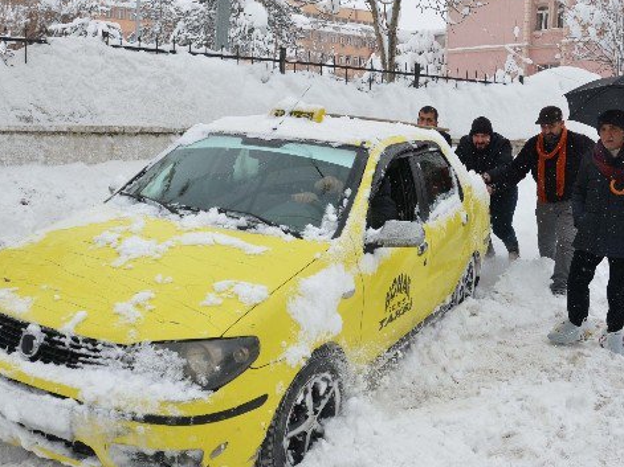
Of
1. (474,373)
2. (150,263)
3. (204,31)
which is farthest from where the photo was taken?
(204,31)

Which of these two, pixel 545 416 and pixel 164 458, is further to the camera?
pixel 545 416

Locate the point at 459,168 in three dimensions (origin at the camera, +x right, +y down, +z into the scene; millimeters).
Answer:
(1251, -553, 5340)

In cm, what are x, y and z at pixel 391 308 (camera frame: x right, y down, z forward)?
(47, 45, 374)

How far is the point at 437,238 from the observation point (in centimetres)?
442

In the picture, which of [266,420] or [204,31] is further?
[204,31]

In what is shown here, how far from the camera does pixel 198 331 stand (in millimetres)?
2540

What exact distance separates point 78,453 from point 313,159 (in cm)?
216

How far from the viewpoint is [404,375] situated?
4160 millimetres

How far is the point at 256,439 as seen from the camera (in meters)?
2.68

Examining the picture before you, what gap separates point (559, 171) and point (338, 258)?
11.6 feet

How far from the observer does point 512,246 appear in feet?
23.2

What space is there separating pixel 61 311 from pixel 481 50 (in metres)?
40.1

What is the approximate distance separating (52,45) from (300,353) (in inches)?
348

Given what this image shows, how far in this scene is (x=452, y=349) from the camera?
4.61m

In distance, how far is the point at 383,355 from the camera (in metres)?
3.77

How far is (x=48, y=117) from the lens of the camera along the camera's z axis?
931 centimetres

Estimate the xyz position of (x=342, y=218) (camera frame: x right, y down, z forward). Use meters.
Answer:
(0.17, -0.08, 3.51)

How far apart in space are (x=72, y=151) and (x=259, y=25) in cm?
1738

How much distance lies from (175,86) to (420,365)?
798 centimetres

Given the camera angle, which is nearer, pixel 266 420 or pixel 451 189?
pixel 266 420

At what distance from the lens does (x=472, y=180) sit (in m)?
5.61

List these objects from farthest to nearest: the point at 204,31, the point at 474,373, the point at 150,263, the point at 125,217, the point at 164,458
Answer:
the point at 204,31, the point at 474,373, the point at 125,217, the point at 150,263, the point at 164,458
